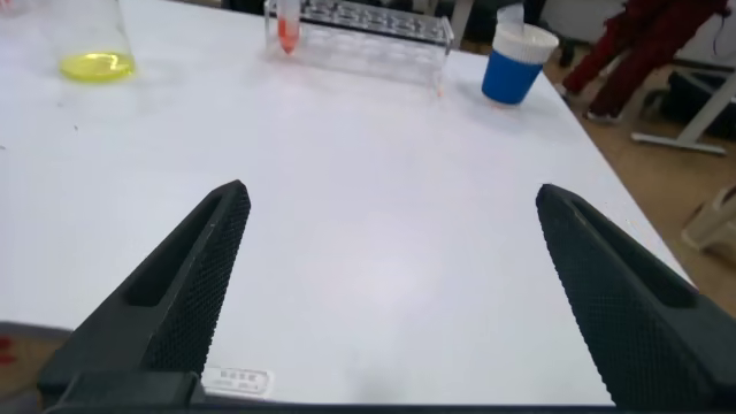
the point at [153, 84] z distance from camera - 41.9 centimetres
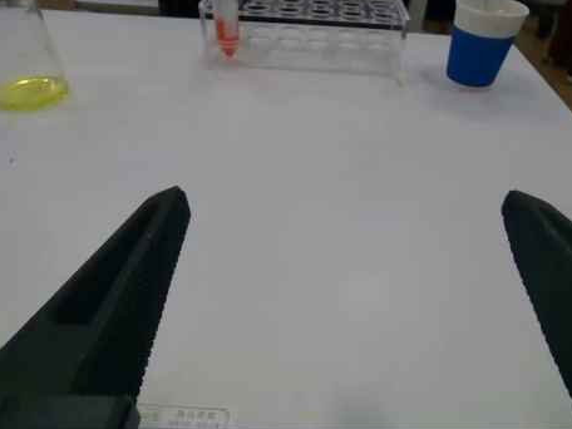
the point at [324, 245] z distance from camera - 30.2 centimetres
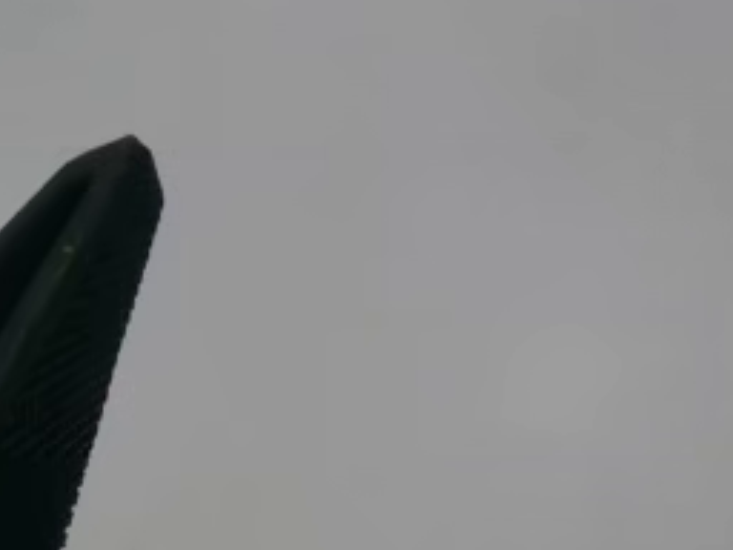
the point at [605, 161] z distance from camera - 33.7 centimetres
